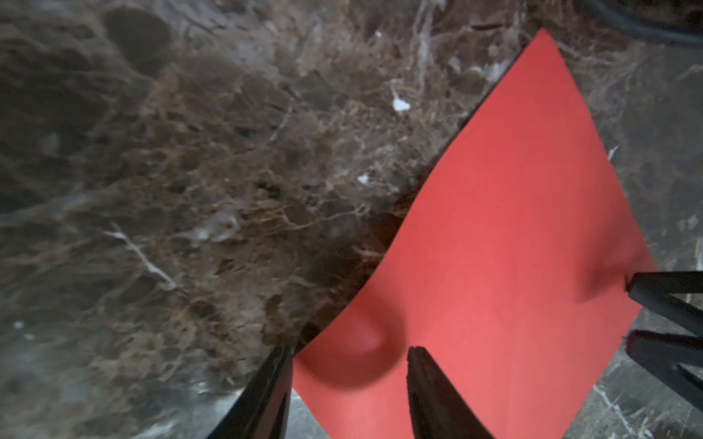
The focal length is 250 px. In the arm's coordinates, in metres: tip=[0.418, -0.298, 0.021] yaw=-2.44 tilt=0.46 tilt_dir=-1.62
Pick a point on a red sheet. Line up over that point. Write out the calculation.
Red sheet: at (496, 284)
Spot straight below the gripper: (344, 348)
Offset right in the image ≈ 0.080 m
Offset up in the image ≈ 0.015 m
Image right, in the arm's axes = (cos(yaw), sin(yaw)) = (cos(-2.44), sin(-2.44)) = (-0.764, -0.645)
Image up, in the arm's axes = (-sin(yaw), cos(yaw)) = (0.645, -0.764)
Move = offset right × image right + offset up × image up = 0.080 × (-0.764, -0.645) + 0.015 × (0.645, -0.764) = (-0.051, -0.063) m
Goal = tip + move = (0.418, -0.298) + (-0.051, -0.063) = (0.367, -0.361) m
Length of the move = √((-0.051)² + (-0.063)²) = 0.081 m
Lined up before the move (within 0.02 m)? 0.081 ≥ 0.02, so no
